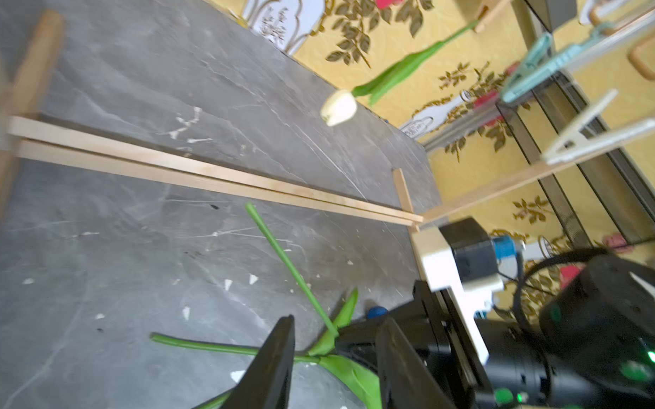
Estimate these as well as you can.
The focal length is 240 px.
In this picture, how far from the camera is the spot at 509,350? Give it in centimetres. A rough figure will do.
About 18 cm.

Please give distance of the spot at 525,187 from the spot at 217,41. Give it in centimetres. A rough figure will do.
About 84 cm.

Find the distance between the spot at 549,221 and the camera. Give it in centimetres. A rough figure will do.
About 63 cm.

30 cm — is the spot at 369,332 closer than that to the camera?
Yes.

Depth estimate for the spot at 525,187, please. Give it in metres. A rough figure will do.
About 0.68 m.

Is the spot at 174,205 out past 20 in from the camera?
No.

